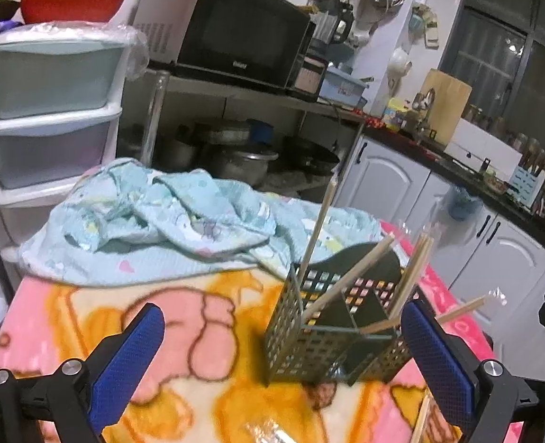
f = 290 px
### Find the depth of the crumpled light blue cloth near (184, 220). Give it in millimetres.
461 mm

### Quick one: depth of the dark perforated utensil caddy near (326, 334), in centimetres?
25.1 cm

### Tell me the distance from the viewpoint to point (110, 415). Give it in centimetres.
6.1 cm

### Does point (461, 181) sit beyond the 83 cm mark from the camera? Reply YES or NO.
YES

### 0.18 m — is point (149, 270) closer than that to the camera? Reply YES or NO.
NO

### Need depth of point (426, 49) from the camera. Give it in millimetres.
1564 mm

